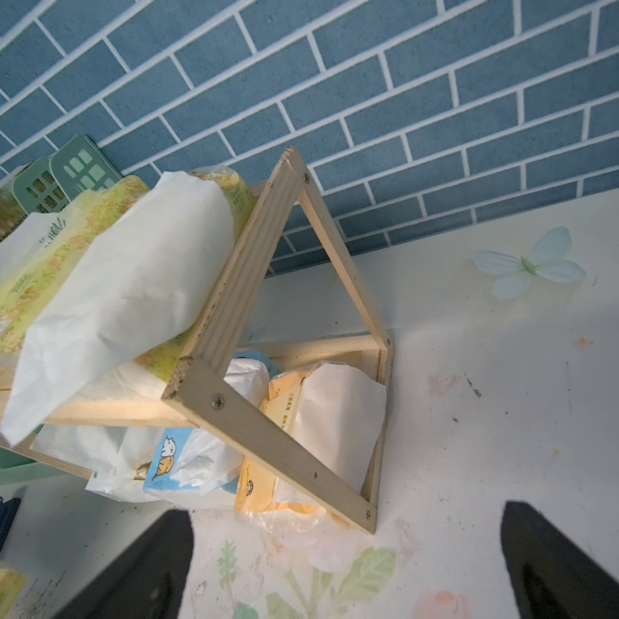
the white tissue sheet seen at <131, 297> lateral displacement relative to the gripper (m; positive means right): -0.083
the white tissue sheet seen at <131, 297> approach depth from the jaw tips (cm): 6.4
